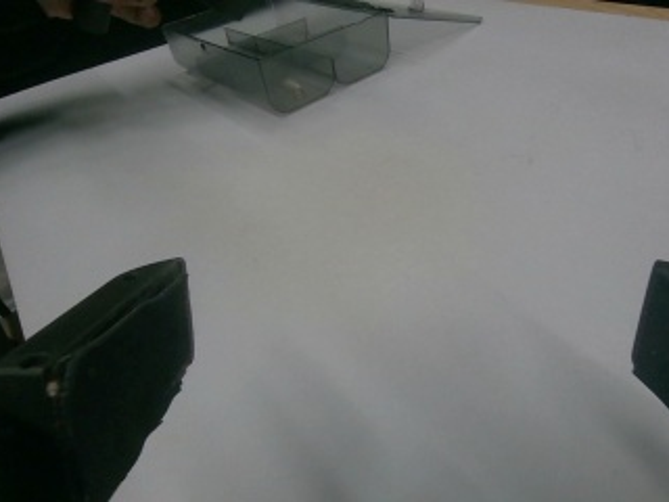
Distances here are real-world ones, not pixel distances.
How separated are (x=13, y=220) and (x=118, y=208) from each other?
0.234ft

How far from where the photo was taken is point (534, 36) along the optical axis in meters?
0.37

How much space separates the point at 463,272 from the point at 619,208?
0.284 ft

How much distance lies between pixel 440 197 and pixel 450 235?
31 millimetres

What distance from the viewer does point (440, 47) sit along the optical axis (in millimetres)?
390

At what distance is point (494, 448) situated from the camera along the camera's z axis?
141mm

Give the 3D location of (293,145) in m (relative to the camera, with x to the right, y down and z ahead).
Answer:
(-0.027, -0.071, 0.309)

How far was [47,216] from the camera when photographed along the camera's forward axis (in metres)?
0.30

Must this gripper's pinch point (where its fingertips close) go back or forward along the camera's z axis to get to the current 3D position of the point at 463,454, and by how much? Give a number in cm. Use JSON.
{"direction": "forward", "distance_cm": 3.1}

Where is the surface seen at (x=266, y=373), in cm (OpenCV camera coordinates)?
(-2.6, 4.8, 18.0)

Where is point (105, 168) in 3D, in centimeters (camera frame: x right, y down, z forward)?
(-16.1, -5.8, 33.0)

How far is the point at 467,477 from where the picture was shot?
0.448ft

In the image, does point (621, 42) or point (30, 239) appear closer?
point (30, 239)

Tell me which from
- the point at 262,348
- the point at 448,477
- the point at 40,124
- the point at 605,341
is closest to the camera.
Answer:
the point at 448,477

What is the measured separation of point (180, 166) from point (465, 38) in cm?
26.8

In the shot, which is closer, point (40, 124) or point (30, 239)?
point (30, 239)

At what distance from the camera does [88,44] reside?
19.77 inches

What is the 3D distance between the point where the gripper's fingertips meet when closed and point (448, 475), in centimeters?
7.0

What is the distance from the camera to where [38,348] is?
0.202ft

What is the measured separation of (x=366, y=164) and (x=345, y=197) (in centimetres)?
3.4

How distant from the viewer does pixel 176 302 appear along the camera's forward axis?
3.22 inches

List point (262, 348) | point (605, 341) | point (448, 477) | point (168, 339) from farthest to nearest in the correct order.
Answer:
point (262, 348)
point (605, 341)
point (448, 477)
point (168, 339)

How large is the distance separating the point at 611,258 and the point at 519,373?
0.243 ft

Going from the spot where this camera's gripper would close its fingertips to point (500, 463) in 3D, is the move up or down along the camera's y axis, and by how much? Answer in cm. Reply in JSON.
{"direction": "down", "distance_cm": 5.8}

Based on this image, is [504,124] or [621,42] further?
[621,42]

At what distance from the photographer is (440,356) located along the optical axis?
0.17m

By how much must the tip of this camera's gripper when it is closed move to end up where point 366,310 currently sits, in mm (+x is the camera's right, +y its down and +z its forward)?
(-2, 17, 82)
